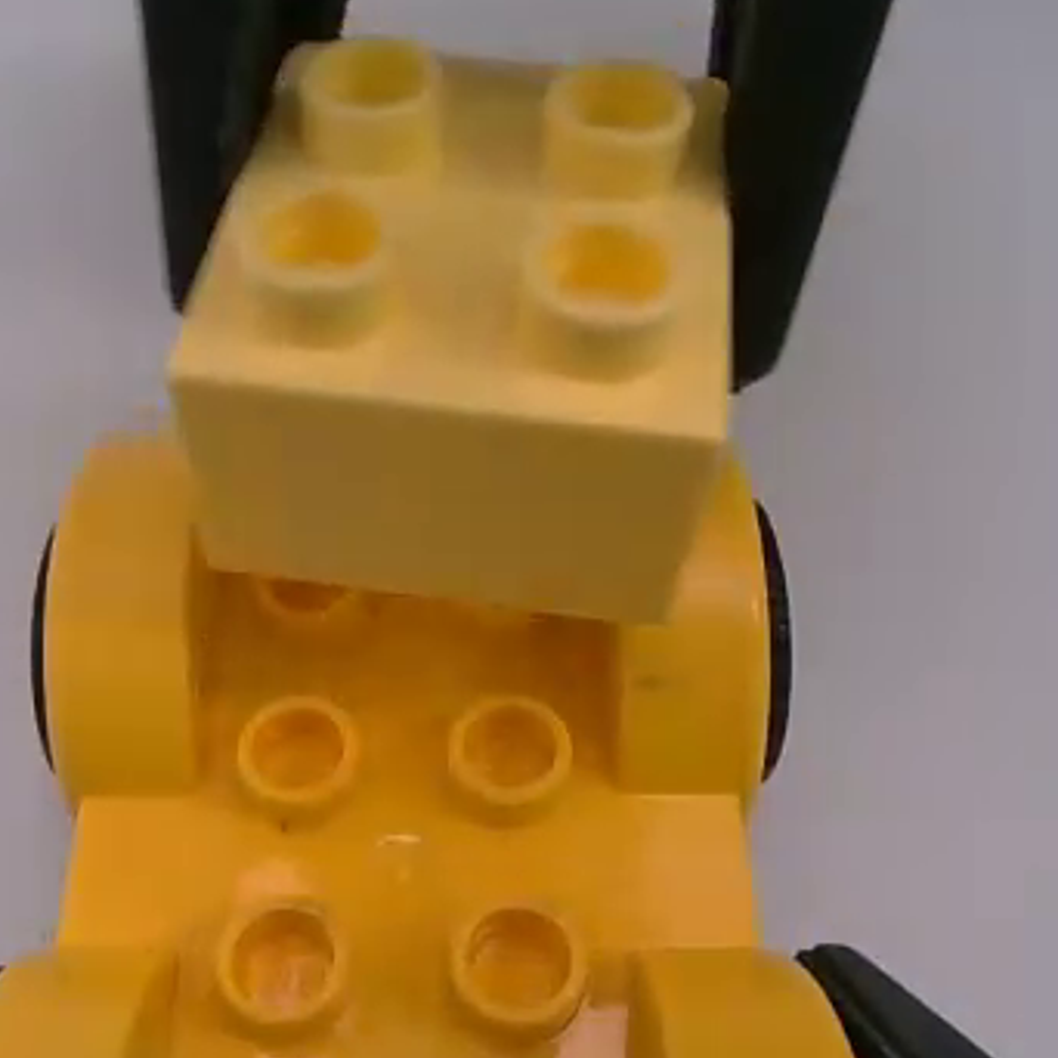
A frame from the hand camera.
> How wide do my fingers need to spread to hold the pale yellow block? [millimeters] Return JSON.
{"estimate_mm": 32}
